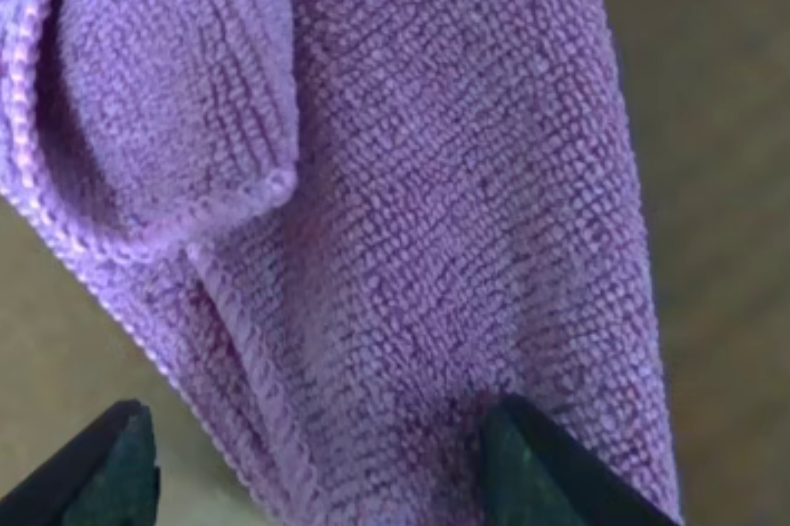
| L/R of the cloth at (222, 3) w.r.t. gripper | left |
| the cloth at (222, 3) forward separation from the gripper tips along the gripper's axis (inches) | 0.8 |
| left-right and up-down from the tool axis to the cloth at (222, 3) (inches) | left 0.4 / up 2.1 |
